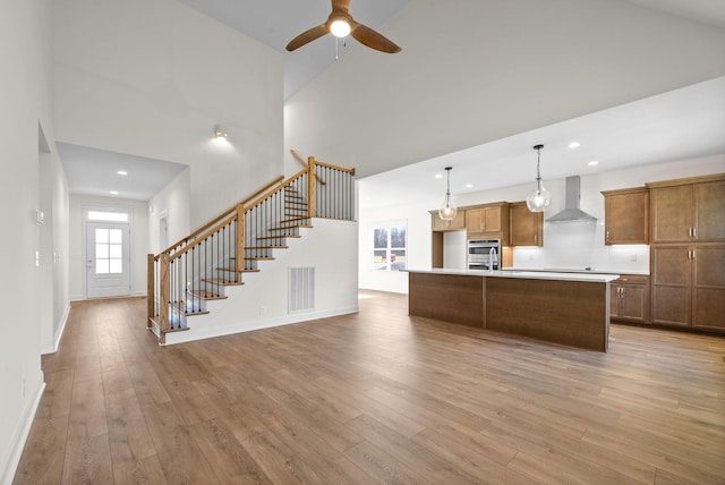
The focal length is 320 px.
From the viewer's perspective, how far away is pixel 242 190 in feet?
20.8

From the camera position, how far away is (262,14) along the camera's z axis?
5.92m

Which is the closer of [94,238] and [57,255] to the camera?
[57,255]

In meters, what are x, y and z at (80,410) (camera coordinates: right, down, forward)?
(-2.19, 1.31, 2.50)

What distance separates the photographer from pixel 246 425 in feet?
7.46

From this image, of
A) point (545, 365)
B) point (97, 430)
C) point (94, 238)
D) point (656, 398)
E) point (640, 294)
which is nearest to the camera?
point (97, 430)

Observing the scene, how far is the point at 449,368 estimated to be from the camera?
335cm

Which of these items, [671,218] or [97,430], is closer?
[97,430]

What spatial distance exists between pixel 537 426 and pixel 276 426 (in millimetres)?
1826

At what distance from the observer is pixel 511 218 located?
24.3 ft

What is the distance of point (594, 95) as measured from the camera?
3596mm

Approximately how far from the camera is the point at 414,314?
6176mm

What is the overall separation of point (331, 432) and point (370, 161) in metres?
5.08

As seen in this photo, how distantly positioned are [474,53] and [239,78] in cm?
439

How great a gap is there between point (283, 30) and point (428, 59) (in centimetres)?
307

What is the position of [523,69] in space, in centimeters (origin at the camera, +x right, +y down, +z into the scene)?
(209, -224, 416)

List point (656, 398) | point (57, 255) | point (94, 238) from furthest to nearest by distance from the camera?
point (94, 238) → point (57, 255) → point (656, 398)

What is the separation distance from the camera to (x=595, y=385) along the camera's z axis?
2945 mm

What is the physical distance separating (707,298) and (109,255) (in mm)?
12438

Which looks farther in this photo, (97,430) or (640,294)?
(640,294)

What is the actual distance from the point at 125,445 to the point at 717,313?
7.29 meters

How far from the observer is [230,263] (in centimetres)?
611

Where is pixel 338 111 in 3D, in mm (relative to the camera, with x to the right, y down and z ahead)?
(-552, -2964, 7266)
